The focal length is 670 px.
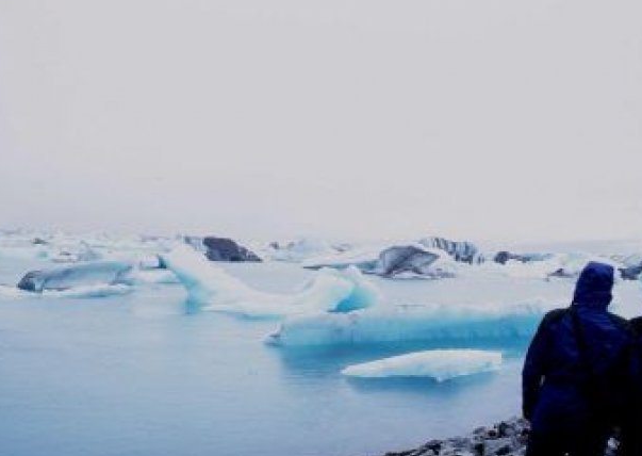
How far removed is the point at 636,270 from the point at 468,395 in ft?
78.0

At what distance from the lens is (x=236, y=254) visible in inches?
1179

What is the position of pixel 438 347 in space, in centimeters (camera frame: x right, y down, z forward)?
(146, 150, 830)

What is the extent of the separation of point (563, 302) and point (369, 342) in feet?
9.49

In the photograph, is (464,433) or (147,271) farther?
(147,271)

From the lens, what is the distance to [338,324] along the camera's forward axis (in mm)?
8081

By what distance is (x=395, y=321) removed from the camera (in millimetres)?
8101

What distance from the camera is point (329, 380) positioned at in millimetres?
6312

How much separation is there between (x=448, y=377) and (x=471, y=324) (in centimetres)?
220

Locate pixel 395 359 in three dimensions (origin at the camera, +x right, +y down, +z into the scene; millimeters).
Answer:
(708, 1254, 6312)

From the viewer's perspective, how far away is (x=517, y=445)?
3.29 meters

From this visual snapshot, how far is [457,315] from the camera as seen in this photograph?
8.31 m

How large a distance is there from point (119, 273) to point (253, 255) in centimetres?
1557

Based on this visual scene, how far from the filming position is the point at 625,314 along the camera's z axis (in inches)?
467

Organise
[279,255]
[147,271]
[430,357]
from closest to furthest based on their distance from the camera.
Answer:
1. [430,357]
2. [147,271]
3. [279,255]

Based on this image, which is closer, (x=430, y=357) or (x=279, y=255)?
(x=430, y=357)

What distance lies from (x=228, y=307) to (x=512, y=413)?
7292 mm

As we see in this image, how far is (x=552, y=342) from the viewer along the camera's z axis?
1832 mm

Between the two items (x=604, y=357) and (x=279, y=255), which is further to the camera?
(x=279, y=255)

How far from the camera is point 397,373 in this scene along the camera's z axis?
20.5 feet

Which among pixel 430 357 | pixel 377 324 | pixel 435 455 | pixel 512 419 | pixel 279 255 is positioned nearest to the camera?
pixel 435 455

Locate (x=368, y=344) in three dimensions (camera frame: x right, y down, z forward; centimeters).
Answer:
(60, 147, 832)

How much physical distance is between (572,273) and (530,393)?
25.2m
